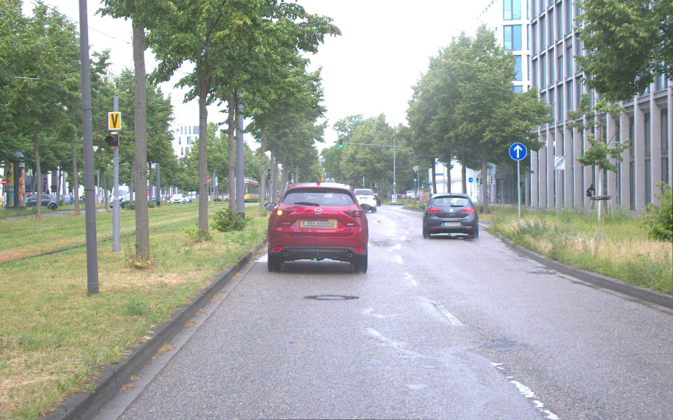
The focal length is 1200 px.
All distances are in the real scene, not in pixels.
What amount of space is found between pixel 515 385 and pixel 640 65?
21106 millimetres

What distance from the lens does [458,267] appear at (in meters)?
24.5

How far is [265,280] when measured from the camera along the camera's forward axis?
67.2ft

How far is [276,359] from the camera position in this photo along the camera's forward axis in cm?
1086

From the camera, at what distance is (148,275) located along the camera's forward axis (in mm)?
18950

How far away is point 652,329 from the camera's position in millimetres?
13440

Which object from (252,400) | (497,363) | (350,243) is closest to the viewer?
(252,400)

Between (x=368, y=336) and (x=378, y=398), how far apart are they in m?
3.79

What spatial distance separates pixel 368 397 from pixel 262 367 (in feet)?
5.53

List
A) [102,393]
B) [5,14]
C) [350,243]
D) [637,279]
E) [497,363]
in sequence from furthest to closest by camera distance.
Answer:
1. [5,14]
2. [350,243]
3. [637,279]
4. [497,363]
5. [102,393]

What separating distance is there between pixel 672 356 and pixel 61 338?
5649 mm

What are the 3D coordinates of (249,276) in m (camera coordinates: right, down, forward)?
(-1.48, 1.23, 20.93)

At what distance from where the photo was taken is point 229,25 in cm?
2929

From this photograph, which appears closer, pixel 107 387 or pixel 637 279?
pixel 107 387

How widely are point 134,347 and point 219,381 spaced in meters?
0.93

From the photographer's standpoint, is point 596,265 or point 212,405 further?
point 596,265

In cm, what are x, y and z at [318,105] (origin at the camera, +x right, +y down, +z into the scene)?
(-78, -485, 5855)

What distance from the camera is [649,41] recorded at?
2856 cm

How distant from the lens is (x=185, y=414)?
27.0ft

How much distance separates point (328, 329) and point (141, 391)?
4.20 m

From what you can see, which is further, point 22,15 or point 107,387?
point 22,15

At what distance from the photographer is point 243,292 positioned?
18045 mm

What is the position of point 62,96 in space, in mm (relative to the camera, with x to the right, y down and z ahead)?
(-13056, -5230, 57688)
